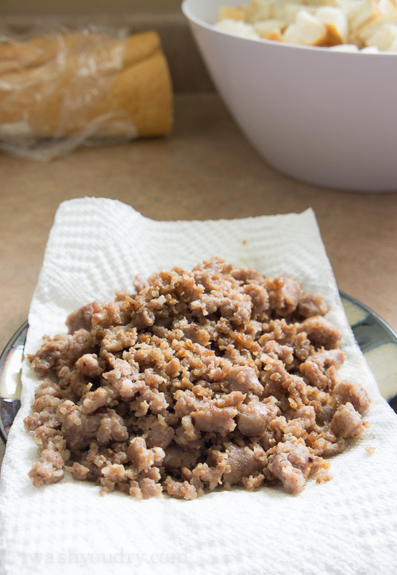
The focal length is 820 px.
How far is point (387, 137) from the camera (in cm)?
66.3
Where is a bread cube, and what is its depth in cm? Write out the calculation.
Location: (306, 30)
Opposite edges: (285, 29), (327, 31)
Size in the image = √((327 - 285)² + (31 - 29)²) = 42 px
Real size ≈ 3.3 cm
Depth = focal length × real size / size in the image = 820 × 3.3 / 42 = 64.4 cm
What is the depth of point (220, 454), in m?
0.456
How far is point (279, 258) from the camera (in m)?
0.607
